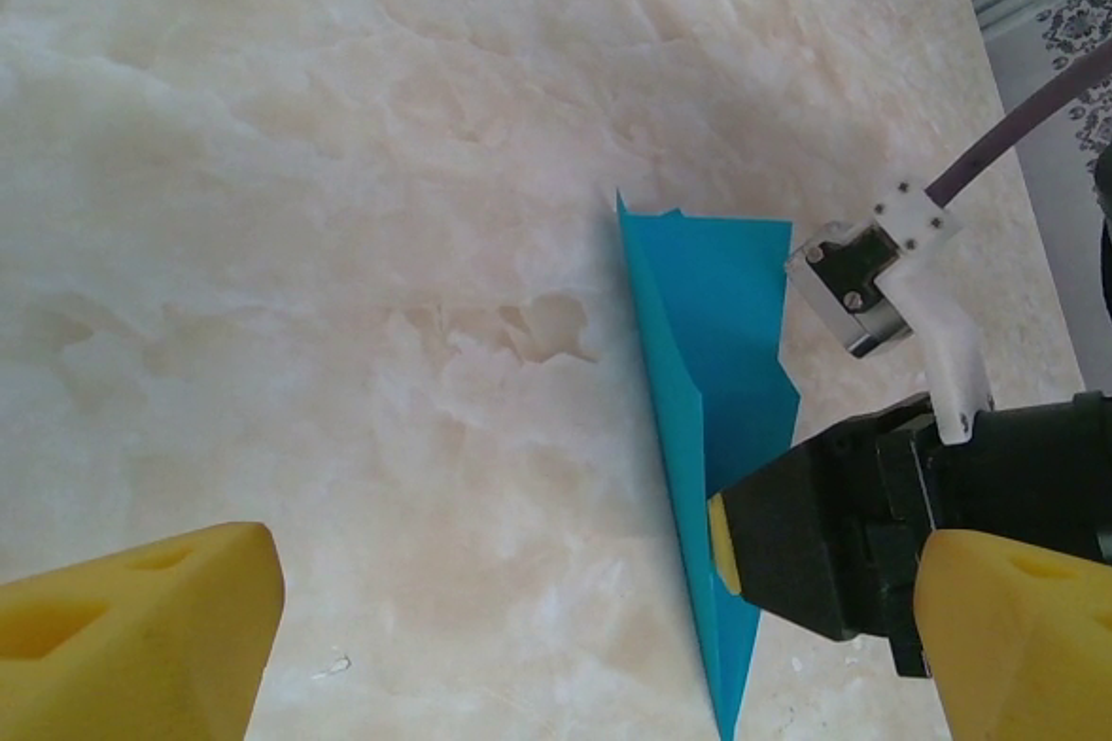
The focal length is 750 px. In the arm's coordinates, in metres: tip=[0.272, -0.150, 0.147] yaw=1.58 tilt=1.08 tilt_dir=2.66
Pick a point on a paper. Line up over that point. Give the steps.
Paper: at (708, 276)
Where the gripper would land: (243, 597)
Offset right in the picture ≈ 0.148 m
Offset up in the picture ≈ 0.126 m
Picture right, in the arm's axes = (cos(yaw), sin(yaw)) = (cos(1.58), sin(1.58)) = (-0.009, 1.000)
Picture up, in the arm's axes = (-sin(yaw), cos(yaw)) = (-1.000, -0.009)
Move = offset right × picture right + offset up × picture up = 0.148 × (-0.009, 1.000) + 0.126 × (-1.000, -0.009) = (-0.127, 0.147) m
Target = tip + move = (0.272, -0.150) + (-0.127, 0.147) = (0.145, -0.003) m
Distance to move = √((-0.127)² + 0.147²) = 0.194 m
Lined up before moving (within 0.02 m)? 0.194 ≥ 0.02, so no
